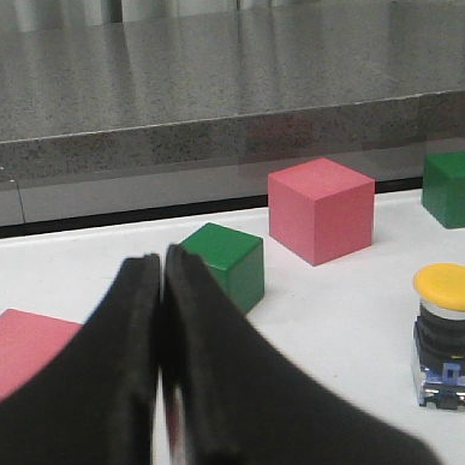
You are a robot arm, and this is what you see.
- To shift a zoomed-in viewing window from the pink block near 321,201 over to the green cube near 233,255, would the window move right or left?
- Left.
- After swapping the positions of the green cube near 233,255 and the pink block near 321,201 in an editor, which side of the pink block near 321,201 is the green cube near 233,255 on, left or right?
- Right.
